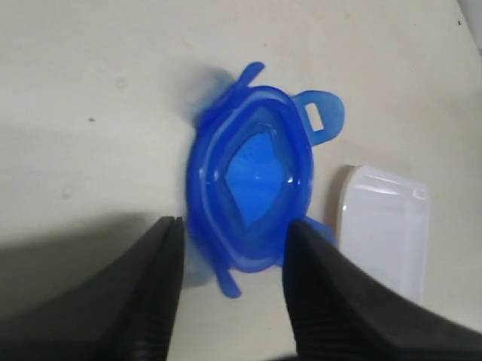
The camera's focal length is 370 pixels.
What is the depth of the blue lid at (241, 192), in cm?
16.9
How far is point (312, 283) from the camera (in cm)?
9.4
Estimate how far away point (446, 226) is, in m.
0.474
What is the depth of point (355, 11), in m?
0.259
